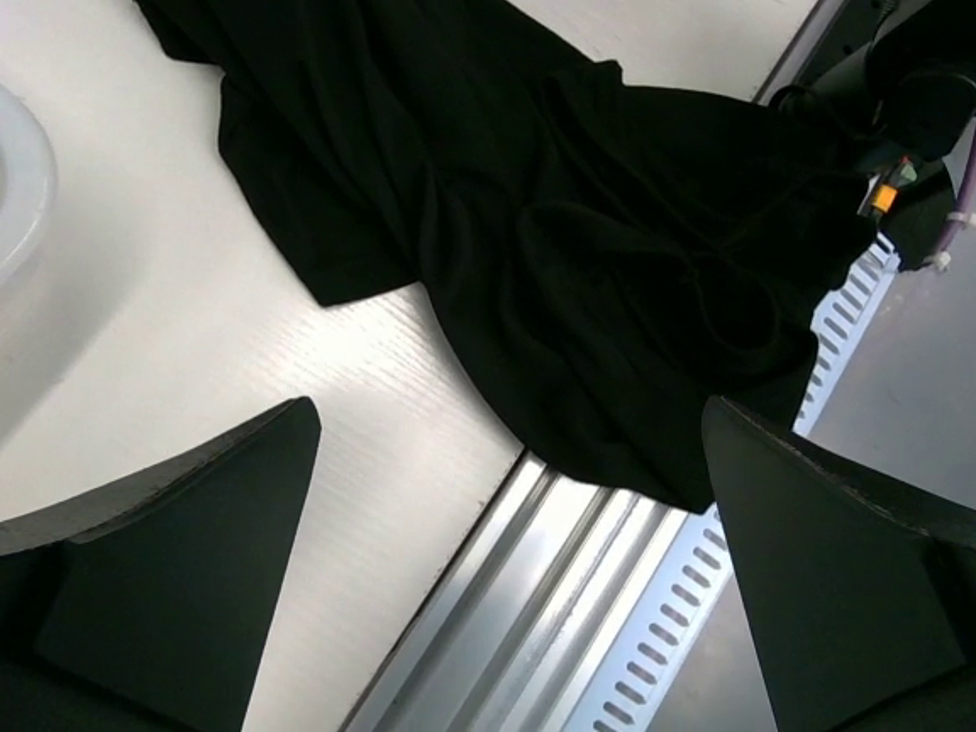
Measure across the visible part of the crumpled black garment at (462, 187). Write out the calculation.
Physical size: about 34.1 cm
Endpoints: (155, 36), (812, 359)
Apparent size = sqrt((812 - 155)^2 + (359 - 36)^2) = 732 px
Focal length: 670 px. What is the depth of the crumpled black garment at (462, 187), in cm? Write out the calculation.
Depth = focal length * physical size / apparent size = 670 * 34.1 / 732 = 31.2 cm
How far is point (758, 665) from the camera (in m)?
0.348
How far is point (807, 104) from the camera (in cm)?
35.9
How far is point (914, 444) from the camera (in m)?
0.387
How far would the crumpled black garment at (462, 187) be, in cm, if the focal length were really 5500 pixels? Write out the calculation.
Depth = focal length * physical size / apparent size = 5500 * 34.1 / 732 = 256.2 cm
